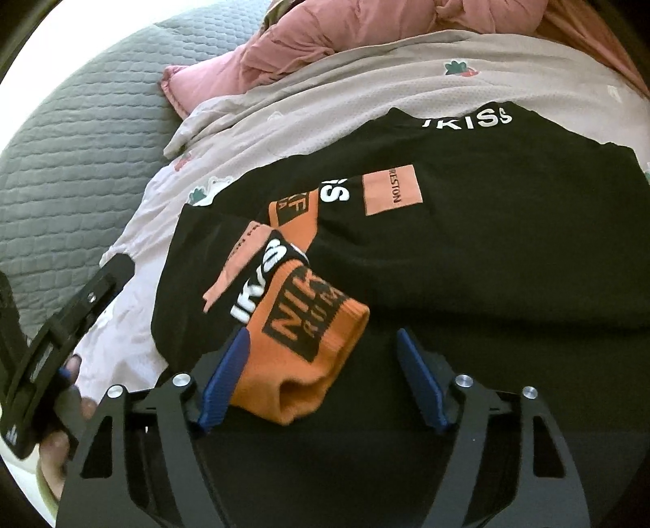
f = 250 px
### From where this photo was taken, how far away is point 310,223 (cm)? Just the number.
18.0

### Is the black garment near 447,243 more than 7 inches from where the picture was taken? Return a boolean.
False

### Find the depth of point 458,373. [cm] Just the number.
9.3

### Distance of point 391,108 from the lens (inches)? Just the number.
8.6

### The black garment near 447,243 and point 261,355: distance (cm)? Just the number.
11.8

